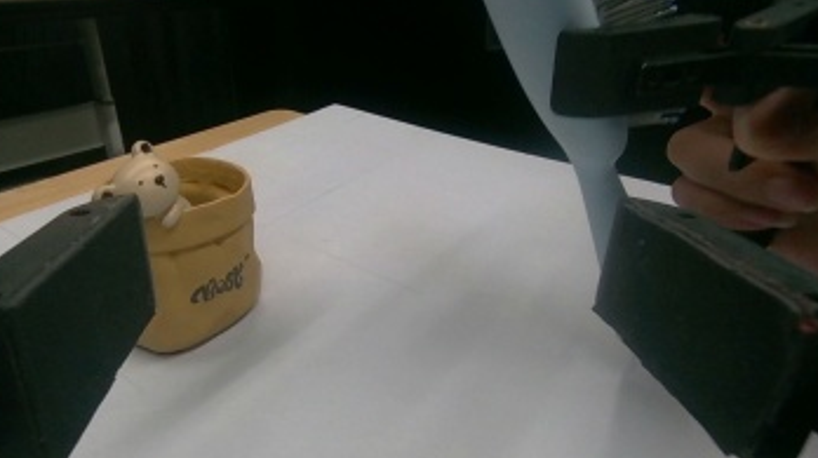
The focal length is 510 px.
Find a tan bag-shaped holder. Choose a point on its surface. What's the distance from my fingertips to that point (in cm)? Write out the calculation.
Where the fingertips would meet: at (373, 230), depth ≈ 10.8 cm
Tan bag-shaped holder: at (203, 254), depth ≈ 24.5 cm
Ahead = object depth − fingertip depth = 24.5 − 10.8 = 13.7 cm
Right of the fingertips ≈ -7.6 cm
Down from the fingertips ≈ 0.6 cm
Total distance = √(ahead² + right² + down²) = √(13.7² + (-7.6)² + 0.6²) = 15.7 cm
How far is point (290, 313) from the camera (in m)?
0.29
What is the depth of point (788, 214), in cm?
19.1
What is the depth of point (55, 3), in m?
1.02
